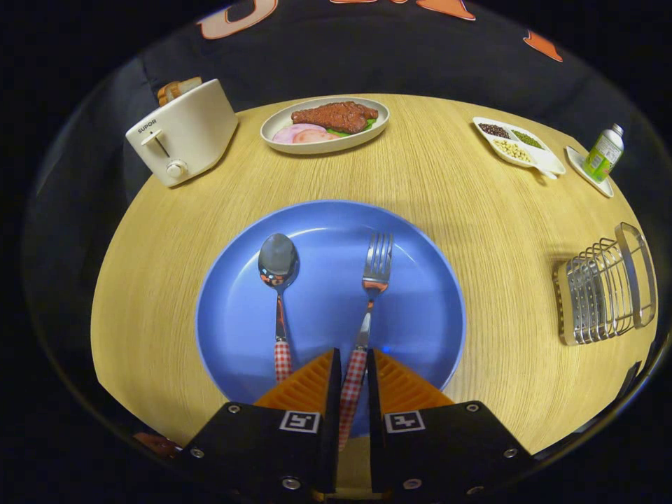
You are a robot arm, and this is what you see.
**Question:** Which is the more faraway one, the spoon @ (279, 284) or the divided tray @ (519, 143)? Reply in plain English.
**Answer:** The divided tray is further.

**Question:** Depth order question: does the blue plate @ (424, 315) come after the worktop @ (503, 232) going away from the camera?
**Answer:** no

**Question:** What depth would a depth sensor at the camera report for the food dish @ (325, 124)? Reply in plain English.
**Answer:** The camera is 29.6cm from the food dish @ (325, 124).

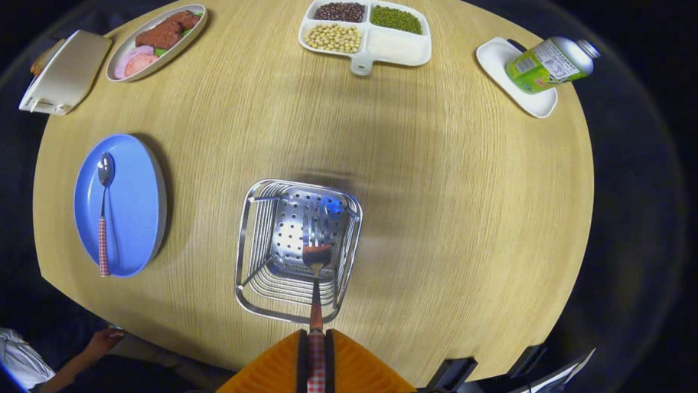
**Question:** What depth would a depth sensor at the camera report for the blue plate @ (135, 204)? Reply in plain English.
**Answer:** The camera is 23.3cm from the blue plate @ (135, 204).

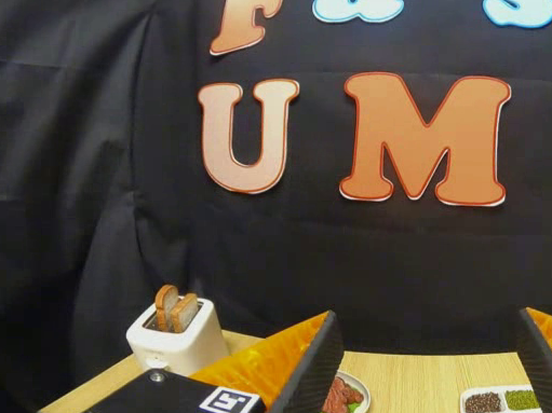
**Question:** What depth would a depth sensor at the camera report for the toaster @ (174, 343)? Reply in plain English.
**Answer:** The camera is 51.3cm from the toaster @ (174, 343).

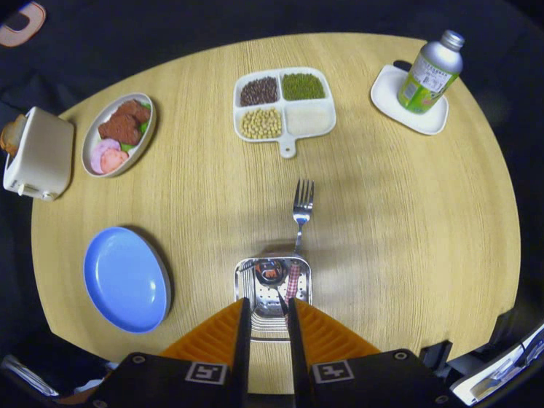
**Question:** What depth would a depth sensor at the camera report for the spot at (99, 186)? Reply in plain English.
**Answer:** The camera is 39.1cm from the spot at (99, 186).

